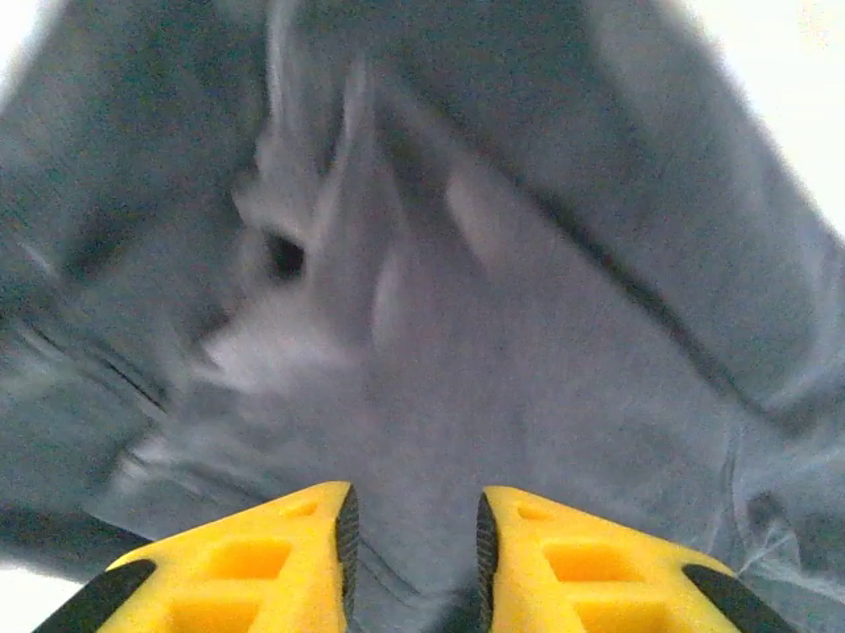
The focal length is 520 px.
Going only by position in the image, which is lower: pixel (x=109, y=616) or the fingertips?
pixel (x=109, y=616)

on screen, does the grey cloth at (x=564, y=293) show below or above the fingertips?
above

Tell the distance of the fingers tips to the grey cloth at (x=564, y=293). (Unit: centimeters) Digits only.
11

